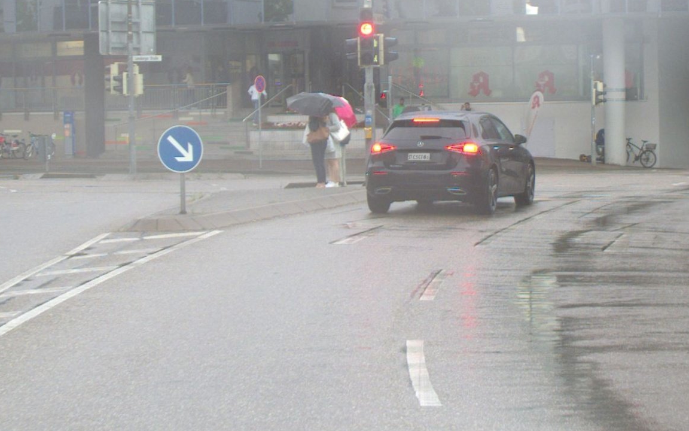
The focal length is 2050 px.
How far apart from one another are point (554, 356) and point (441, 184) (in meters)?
15.3

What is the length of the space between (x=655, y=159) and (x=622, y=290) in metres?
61.6

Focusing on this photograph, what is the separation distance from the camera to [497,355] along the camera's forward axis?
1312 cm

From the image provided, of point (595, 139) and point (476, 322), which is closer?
point (476, 322)

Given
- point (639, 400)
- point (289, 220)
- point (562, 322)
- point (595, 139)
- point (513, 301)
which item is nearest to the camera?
point (639, 400)

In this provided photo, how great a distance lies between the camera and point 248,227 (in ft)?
84.4

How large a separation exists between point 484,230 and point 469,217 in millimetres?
2180

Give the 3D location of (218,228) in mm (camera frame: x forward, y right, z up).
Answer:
(24918, -1541, -166)

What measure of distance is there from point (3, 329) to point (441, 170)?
1464 cm

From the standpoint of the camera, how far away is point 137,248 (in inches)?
860

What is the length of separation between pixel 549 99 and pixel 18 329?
6146 centimetres

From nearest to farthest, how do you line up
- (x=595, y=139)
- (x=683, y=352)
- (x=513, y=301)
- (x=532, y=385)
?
(x=532, y=385), (x=683, y=352), (x=513, y=301), (x=595, y=139)

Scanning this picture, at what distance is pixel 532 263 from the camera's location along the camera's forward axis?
815 inches

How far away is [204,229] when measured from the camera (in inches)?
997

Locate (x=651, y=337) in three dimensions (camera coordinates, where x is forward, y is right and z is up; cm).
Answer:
(1397, 207, -82)

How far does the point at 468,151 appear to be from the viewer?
28.1m

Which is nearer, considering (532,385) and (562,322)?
(532,385)

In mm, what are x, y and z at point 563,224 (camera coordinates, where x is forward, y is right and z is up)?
(26538, 2822, -109)

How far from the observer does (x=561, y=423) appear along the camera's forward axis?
10538mm

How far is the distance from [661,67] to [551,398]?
68679 mm

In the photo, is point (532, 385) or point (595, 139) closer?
point (532, 385)

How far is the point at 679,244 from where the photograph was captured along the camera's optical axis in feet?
76.7

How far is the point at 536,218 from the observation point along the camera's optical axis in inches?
1089
